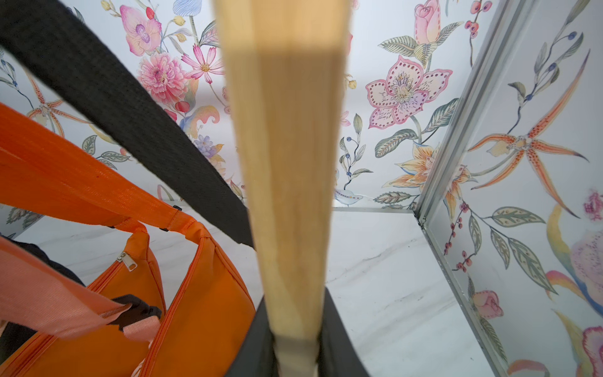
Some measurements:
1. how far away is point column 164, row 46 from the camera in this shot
Approx. 46.1 centimetres
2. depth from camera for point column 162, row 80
Approx. 50.2 centimetres
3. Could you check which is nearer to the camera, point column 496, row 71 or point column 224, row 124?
Point column 496, row 71
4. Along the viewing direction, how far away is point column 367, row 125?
Approx. 52.8 centimetres
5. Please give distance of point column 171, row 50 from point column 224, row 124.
Approx. 18.1 centimetres
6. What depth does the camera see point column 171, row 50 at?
Approx. 46.6 centimetres
